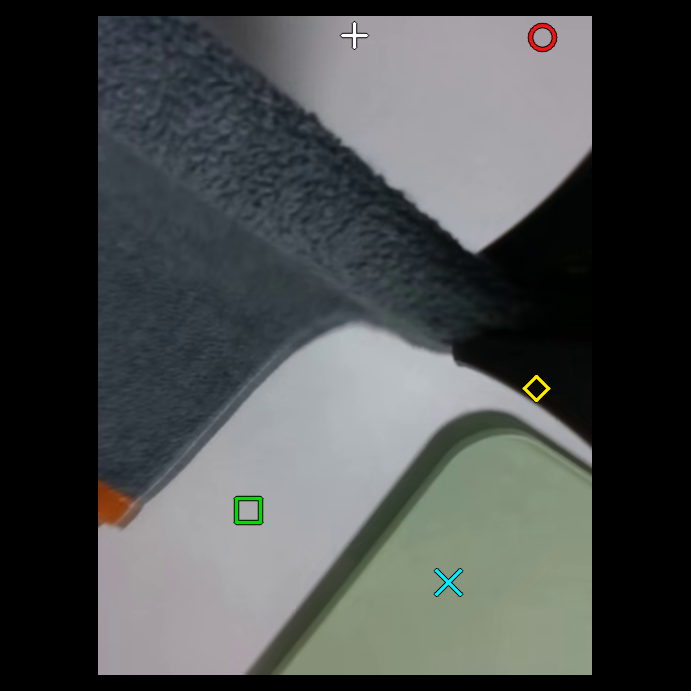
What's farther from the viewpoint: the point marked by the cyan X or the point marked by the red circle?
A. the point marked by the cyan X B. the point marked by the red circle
A

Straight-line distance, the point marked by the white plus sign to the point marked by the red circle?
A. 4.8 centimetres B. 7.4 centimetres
B

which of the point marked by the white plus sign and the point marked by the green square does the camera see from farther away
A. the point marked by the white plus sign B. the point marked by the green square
B

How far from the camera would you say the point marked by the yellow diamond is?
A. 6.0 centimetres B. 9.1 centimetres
B

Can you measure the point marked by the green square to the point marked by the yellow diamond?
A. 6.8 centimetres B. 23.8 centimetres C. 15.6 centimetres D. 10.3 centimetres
B

